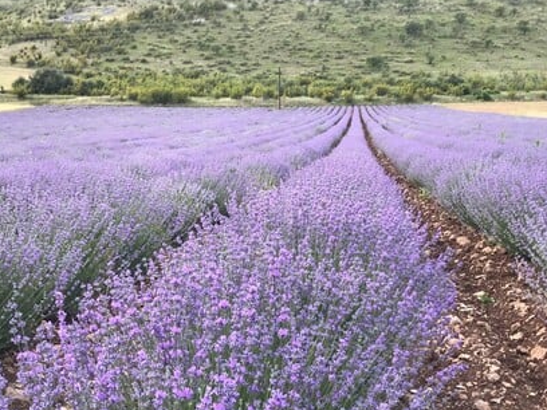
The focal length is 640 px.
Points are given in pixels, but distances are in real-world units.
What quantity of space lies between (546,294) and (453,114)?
64.1 ft

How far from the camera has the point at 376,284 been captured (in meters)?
2.36

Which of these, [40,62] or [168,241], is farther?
[40,62]

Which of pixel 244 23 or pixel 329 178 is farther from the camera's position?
pixel 244 23

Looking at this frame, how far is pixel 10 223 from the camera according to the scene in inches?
145

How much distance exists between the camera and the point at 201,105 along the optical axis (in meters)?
32.5

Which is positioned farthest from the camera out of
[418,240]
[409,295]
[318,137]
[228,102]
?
[228,102]

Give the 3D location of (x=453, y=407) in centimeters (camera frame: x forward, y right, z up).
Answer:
(282, 78, -88)

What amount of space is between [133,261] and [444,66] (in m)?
42.1

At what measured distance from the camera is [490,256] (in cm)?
562

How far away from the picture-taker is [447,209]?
776cm

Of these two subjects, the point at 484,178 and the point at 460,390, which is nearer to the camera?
the point at 460,390

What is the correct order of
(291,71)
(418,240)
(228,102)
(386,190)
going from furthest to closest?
(291,71) > (228,102) > (386,190) > (418,240)

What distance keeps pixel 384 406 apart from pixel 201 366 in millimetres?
496

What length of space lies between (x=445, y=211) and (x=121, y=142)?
558 cm

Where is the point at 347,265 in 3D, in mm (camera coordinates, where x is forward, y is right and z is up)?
(3210, 370, -303)

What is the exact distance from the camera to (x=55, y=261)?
10.3ft

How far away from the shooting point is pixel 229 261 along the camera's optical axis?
8.49ft

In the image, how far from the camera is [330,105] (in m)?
36.0

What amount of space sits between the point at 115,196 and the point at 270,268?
2300 millimetres

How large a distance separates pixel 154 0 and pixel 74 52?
39.0 feet

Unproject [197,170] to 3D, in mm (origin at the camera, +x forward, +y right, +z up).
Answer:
(6417, -760, 343)

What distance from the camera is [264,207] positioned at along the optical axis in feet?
12.3
